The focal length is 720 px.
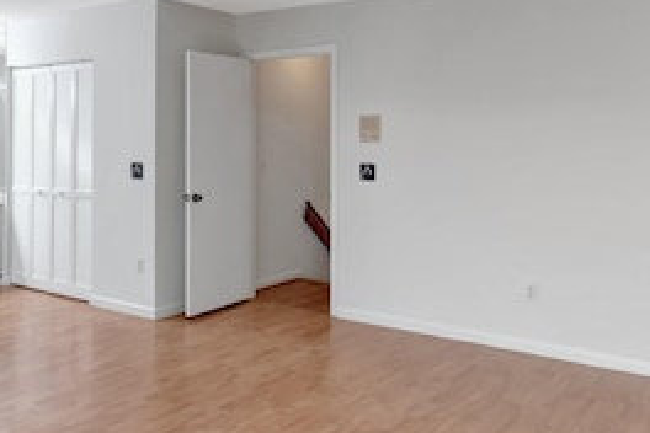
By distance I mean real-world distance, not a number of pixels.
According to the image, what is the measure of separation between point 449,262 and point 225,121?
202cm

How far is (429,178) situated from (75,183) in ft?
9.54

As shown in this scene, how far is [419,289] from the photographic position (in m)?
5.44

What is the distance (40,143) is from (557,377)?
4.40 metres

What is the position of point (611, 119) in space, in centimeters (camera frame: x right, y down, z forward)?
(171, -62, 469)

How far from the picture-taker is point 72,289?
6049 millimetres

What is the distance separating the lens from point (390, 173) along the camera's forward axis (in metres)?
5.48

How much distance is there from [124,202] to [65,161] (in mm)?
898

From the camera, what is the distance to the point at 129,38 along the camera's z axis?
532 centimetres

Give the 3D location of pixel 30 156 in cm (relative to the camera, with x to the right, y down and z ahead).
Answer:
(-266, -54, 618)

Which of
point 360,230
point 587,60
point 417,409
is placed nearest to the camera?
point 417,409

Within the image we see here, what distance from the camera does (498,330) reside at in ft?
17.0

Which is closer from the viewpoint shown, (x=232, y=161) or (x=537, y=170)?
(x=537, y=170)

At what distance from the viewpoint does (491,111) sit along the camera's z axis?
5.07m

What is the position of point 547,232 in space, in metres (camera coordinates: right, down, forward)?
(1.39, 0.08, 4.95)

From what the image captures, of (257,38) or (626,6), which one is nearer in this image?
(626,6)

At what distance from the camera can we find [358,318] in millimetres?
5706

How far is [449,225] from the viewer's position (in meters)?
5.28

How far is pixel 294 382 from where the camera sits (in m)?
4.27

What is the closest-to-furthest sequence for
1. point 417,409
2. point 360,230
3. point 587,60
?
1. point 417,409
2. point 587,60
3. point 360,230

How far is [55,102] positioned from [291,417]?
11.9ft

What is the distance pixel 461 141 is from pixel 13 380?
130 inches

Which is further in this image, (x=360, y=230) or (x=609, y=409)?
(x=360, y=230)
